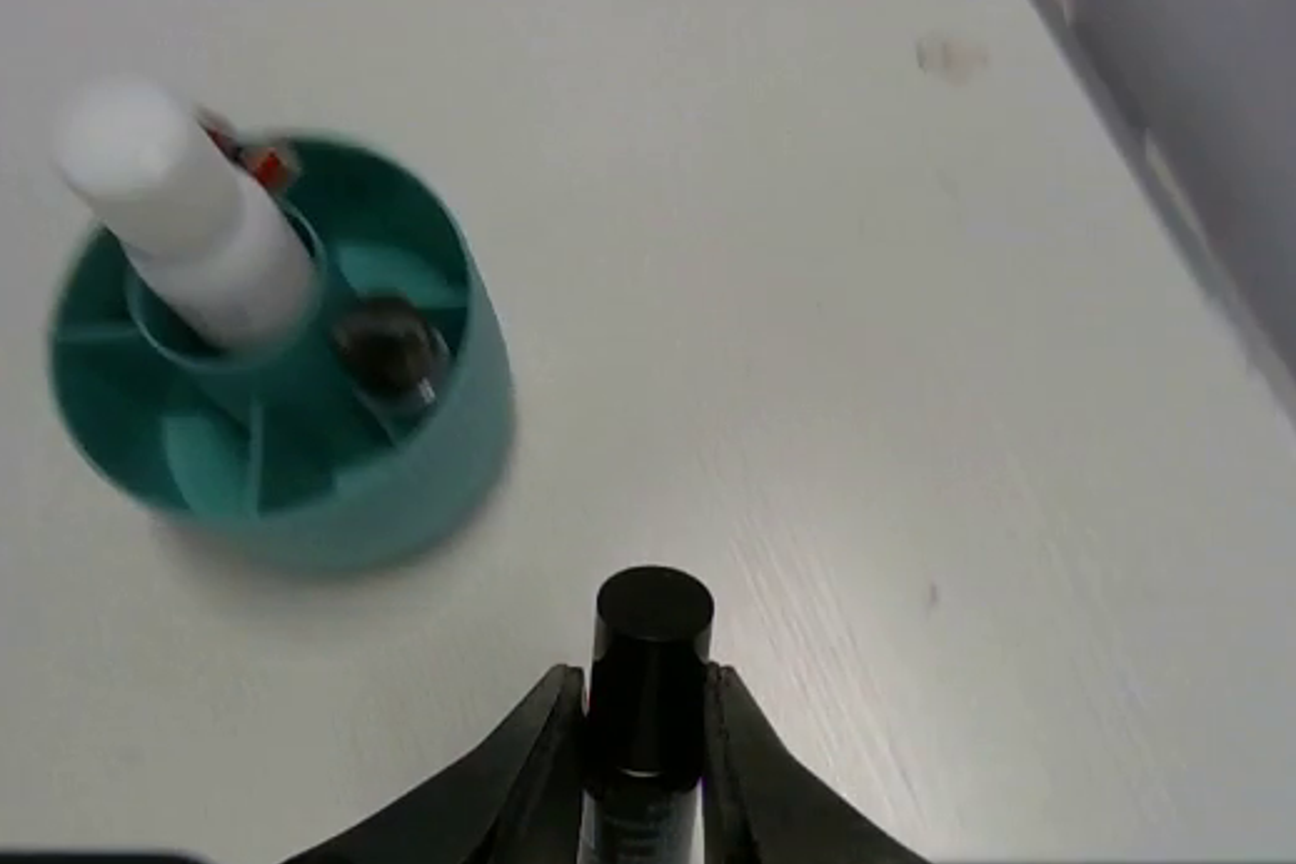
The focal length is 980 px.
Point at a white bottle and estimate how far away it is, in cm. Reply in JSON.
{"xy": [206, 235], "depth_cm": 26.6}
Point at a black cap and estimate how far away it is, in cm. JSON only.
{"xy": [655, 610], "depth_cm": 12.8}
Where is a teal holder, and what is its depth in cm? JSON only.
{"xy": [255, 448], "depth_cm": 32.0}
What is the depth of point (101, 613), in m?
0.406
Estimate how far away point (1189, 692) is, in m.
0.382
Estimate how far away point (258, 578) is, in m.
0.407
